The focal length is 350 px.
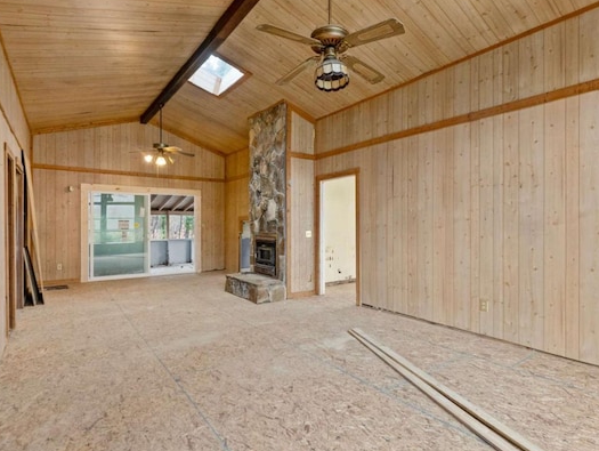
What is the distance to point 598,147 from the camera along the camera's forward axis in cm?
318

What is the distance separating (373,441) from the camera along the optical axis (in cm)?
219

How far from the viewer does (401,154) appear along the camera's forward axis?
505cm

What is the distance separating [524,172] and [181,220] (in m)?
10.2

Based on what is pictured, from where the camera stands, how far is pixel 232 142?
9086 millimetres

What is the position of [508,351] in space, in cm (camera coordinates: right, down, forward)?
(221, 133, 364)

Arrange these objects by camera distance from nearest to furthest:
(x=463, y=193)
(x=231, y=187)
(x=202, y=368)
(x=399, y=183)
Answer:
(x=202, y=368) < (x=463, y=193) < (x=399, y=183) < (x=231, y=187)

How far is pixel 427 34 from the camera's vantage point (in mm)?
3963

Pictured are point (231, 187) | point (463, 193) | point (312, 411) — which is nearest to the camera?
point (312, 411)

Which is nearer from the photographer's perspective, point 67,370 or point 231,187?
point 67,370

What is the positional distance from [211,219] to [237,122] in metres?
3.29

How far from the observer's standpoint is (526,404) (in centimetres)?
257

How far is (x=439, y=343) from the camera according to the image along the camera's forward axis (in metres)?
3.91

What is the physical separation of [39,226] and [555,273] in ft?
30.6

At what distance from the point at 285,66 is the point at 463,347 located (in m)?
4.49

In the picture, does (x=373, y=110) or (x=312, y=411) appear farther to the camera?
(x=373, y=110)

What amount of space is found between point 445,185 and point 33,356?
16.5ft

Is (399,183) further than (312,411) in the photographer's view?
Yes

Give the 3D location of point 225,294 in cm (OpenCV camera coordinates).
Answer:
(-141, 130, 676)

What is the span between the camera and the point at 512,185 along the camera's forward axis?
3812mm

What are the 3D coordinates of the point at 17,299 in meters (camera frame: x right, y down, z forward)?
(-4.41, 1.16, 5.66)

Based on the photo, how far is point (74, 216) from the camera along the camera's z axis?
821 cm

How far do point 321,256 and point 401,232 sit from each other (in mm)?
1931
